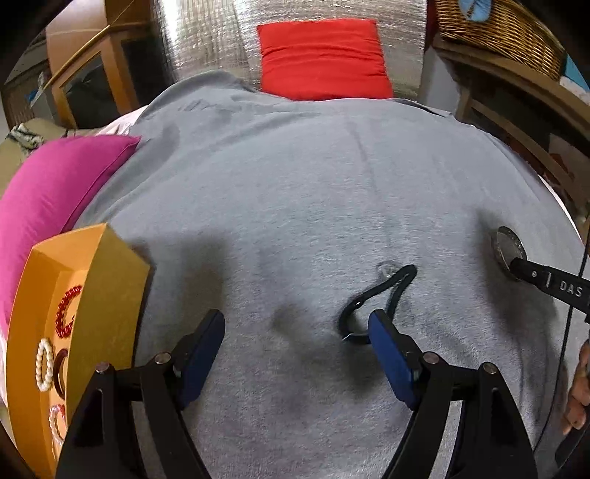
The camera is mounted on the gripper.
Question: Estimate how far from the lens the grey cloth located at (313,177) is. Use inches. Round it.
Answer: 9

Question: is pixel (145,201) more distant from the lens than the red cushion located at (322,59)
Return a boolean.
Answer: false

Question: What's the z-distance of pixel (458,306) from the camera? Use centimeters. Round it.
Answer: 13

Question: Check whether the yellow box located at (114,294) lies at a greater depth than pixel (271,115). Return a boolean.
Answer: false

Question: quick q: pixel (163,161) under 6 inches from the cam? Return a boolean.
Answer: false

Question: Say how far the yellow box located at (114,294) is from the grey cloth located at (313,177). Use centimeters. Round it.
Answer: 22

